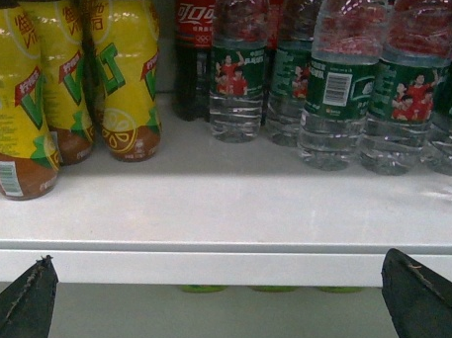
Question: Say whether the lemon tea bottles is left of the gripper. Return JSON.
Answer: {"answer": true}

Question: Distance the end effector must still advance to draw even with the lemon tea bottles? In meters, please. Return JSON.
Answer: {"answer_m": 0.247}

Question: Tell me the gap between the fingertips and the cola bottle. In meters, please. Return JSON.
Answer: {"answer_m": 0.441}

